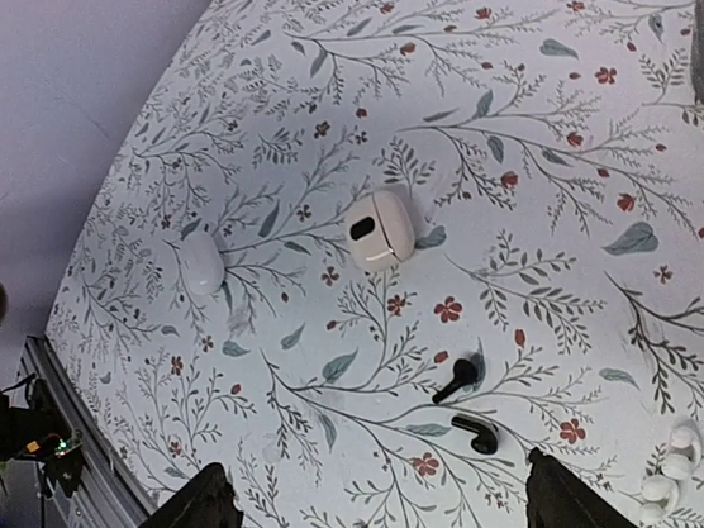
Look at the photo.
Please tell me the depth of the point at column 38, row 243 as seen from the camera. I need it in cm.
58.1 cm
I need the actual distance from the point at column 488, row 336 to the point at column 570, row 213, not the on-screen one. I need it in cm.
9.0 cm
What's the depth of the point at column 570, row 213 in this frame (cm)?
23.8 cm
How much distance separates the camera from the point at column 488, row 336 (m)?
0.243 m
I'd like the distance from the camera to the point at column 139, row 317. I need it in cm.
42.2 cm
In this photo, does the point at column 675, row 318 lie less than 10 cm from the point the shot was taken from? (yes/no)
No
